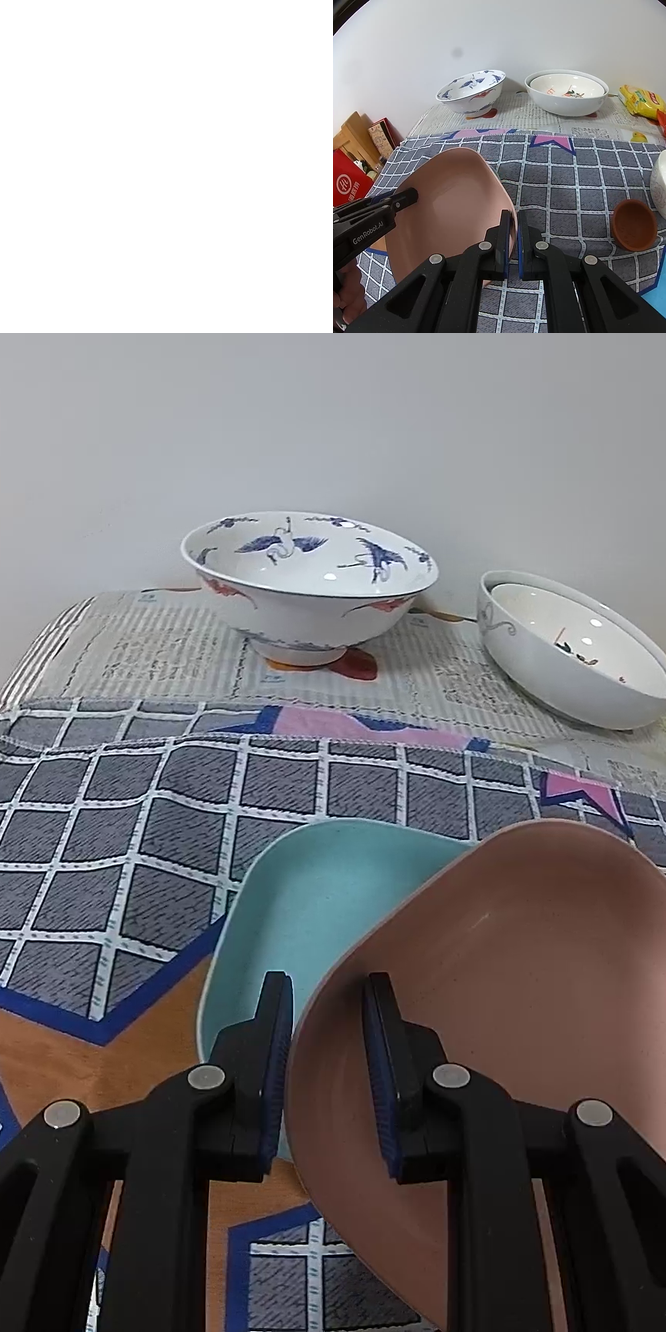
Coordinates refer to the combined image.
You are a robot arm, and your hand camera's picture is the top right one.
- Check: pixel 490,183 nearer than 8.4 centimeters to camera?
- No.
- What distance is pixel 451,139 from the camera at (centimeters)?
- 31.9 centimeters.
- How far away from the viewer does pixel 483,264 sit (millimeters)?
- 65 millimeters.
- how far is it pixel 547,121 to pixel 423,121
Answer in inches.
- 14.2 inches.
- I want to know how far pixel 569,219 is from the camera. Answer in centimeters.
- 18.0 centimeters.
